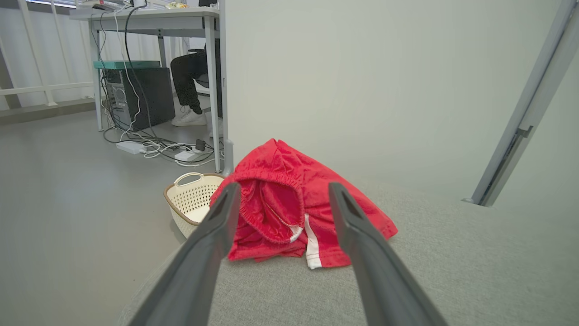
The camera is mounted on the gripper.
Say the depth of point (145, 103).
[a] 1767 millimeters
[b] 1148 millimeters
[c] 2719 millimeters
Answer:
[a] 1767 millimeters
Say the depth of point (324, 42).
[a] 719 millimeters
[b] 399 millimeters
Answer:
[a] 719 millimeters
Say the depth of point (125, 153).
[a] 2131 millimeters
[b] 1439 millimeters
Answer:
[b] 1439 millimeters
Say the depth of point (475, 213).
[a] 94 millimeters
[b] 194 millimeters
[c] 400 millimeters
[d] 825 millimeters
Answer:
[c] 400 millimeters
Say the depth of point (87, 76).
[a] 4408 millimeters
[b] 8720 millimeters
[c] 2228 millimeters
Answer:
[c] 2228 millimeters
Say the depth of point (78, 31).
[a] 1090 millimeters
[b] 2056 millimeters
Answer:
[b] 2056 millimeters
